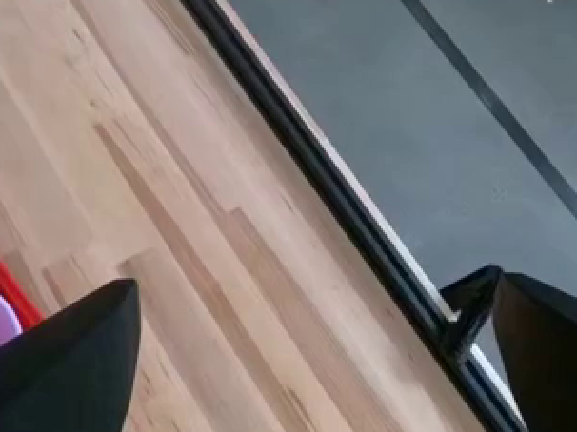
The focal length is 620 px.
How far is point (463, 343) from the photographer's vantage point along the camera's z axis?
488 mm

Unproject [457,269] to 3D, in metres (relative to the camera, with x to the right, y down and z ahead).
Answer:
(0.435, 0.136, 1.624)

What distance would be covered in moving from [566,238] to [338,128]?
0.733 metres

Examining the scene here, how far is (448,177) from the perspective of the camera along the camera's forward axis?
1.746 meters

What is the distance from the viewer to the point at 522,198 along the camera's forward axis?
1808 mm

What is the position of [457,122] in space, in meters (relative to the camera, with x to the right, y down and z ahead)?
(0.500, -0.277, 1.851)

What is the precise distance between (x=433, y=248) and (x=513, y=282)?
1561 millimetres

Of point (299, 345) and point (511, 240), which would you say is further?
point (511, 240)

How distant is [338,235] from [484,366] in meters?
0.156

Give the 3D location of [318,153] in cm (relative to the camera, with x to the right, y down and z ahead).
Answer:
(2.6, -5.5, 53.9)

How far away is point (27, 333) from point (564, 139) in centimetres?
211.9

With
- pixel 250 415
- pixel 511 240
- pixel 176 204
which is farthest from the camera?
pixel 511 240

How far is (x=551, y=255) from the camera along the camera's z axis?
1.754 meters

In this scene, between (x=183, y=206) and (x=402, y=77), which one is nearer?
(x=183, y=206)

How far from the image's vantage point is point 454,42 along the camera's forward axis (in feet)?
6.536

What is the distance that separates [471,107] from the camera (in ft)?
6.226

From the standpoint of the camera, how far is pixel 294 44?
5.747 ft

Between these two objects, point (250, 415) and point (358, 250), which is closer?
point (250, 415)

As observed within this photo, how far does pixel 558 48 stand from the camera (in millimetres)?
2170

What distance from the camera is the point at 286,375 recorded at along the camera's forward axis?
459 mm

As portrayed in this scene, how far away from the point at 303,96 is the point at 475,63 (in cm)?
64.5

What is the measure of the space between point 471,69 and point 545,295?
2.004 m

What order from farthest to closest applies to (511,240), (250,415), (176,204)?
(511,240)
(176,204)
(250,415)
